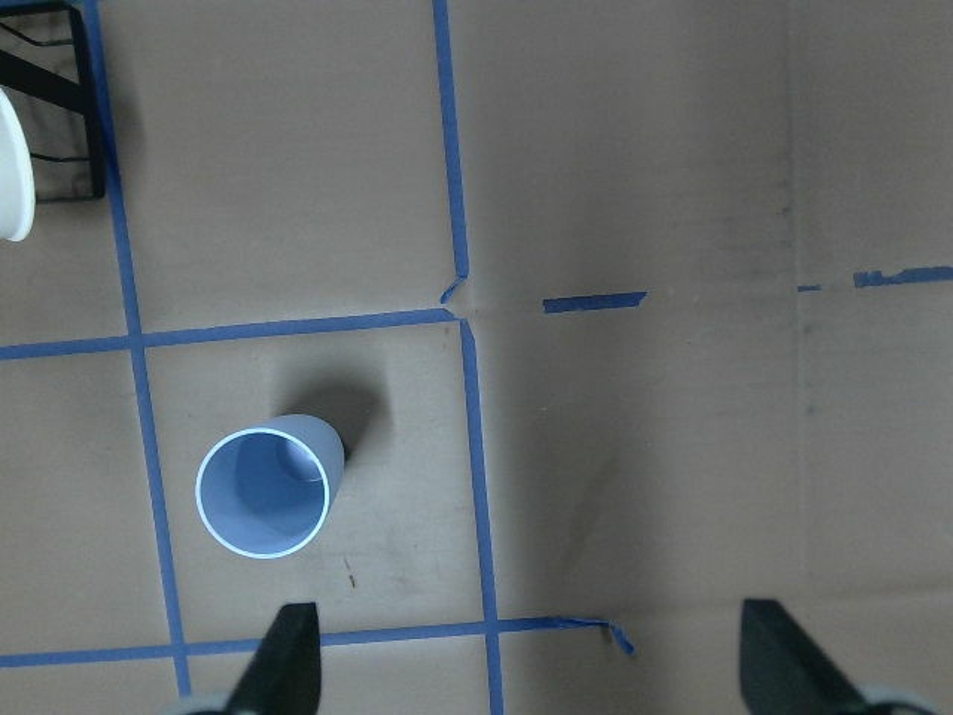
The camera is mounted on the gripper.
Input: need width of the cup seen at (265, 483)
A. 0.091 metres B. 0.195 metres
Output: A.
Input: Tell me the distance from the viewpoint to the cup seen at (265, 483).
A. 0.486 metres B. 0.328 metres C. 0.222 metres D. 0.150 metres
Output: A.
